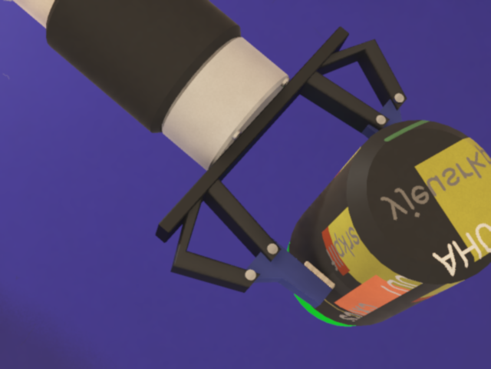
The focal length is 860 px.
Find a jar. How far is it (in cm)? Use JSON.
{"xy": [398, 223], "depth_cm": 32.2}
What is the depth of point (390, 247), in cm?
31.9
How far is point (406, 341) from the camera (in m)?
0.733
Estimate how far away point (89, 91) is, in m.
0.763
